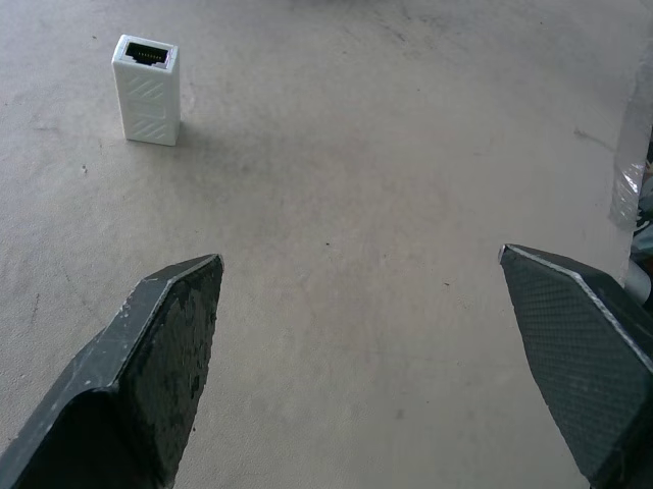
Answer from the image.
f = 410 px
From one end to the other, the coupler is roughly 40 mm.
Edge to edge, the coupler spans 22 mm.
